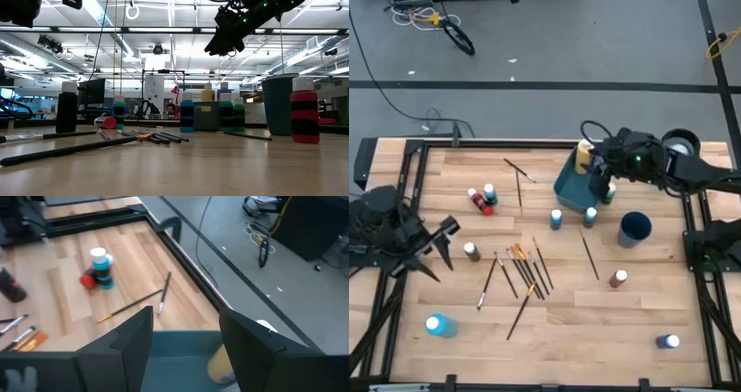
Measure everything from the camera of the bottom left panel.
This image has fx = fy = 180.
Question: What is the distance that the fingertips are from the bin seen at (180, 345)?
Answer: 21.1 centimetres.

